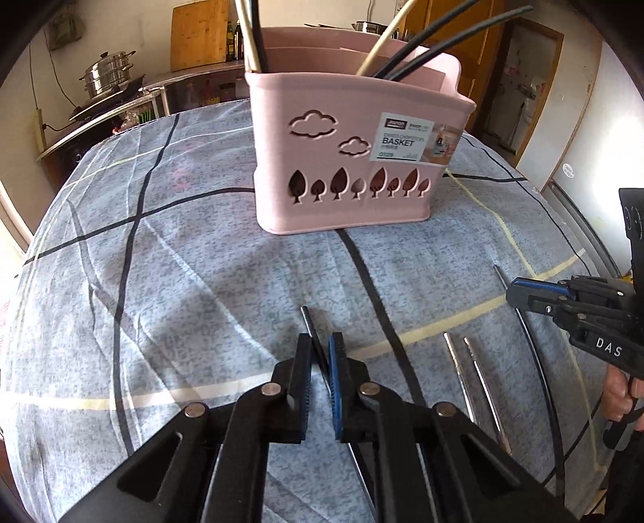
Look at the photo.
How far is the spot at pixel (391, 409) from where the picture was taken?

Approx. 2.5 in

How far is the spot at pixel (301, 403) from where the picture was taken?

Approx. 2.8 in

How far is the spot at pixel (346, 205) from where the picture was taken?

Approx. 6.6 in

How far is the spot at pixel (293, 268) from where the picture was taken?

Approx. 5.9 in

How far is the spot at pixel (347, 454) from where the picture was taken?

Approx. 3.7 in

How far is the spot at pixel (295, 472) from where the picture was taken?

Approx. 3.5 in

